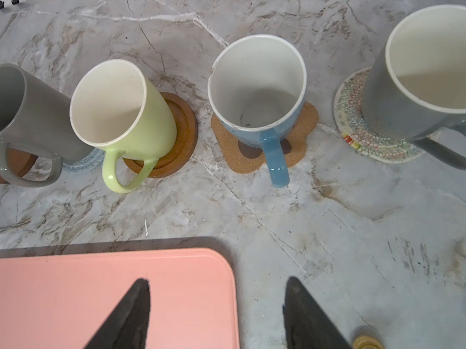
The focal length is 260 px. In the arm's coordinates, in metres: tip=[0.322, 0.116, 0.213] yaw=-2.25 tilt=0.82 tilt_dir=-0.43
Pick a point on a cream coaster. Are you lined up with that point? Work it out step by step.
Cream coaster: at (354, 122)
Spot straight below the gripper: (261, 254)
Error right in the picture: about 0.110 m
Error up in the picture: about 0.129 m
Picture right, in the arm's axes = (cos(yaw), sin(yaw)) = (cos(-2.25), sin(-2.25)) = (-0.628, -0.778)
Picture up, in the arm's axes = (-sin(yaw), cos(yaw)) = (0.778, -0.628)
Move = error right * picture right + error up * picture up = 0.110 * (-0.628, -0.778) + 0.129 * (0.778, -0.628) = (0.031, -0.167) m
Goal = tip + move = (0.322, 0.116) + (0.031, -0.167) = (0.353, -0.051) m
Length of the move = sqrt(0.031^2 + (-0.167)^2) = 0.170 m
Lined up (within 0.02 m)? 0.170 >= 0.02, so no
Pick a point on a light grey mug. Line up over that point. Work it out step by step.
Light grey mug: at (440, 79)
Spot straight below the gripper: (261, 254)
Error right in the picture: about 0.174 m
Error up in the picture: about 0.143 m
Picture right, in the arm's axes = (cos(yaw), sin(yaw)) = (cos(-2.25), sin(-2.25)) = (-0.628, -0.778)
Picture up, in the arm's axes = (-sin(yaw), cos(yaw)) = (0.778, -0.628)
Move = error right * picture right + error up * picture up = 0.174 * (-0.628, -0.778) + 0.143 * (0.778, -0.628) = (0.002, -0.225) m
Goal = tip + move = (0.322, 0.116) + (0.002, -0.225) = (0.324, -0.109) m
Length of the move = sqrt(0.002^2 + (-0.225)^2) = 0.225 m
Already lined up (within 0.02 m)? 0.225 >= 0.02, so no
